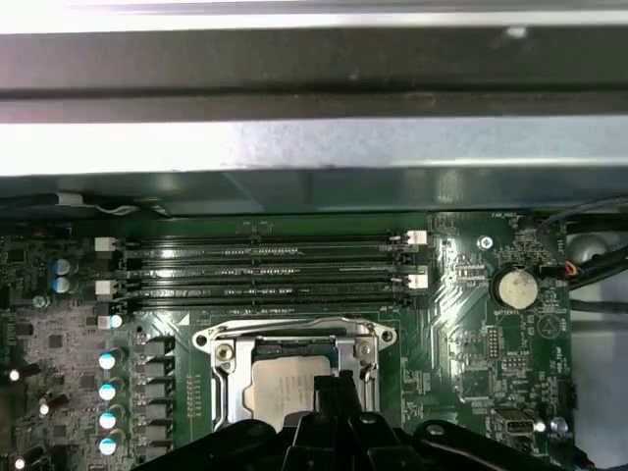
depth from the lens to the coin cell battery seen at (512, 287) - 0.194 m.
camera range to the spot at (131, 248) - 0.192 m.
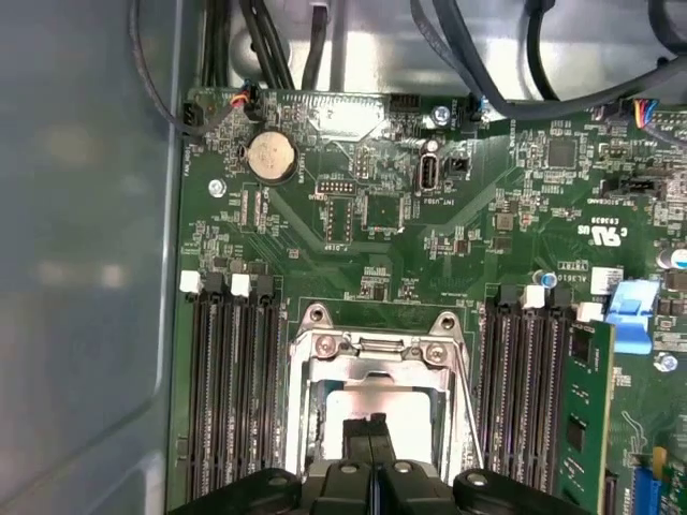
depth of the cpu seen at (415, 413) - 0.174 m.
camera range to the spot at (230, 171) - 0.185 m.
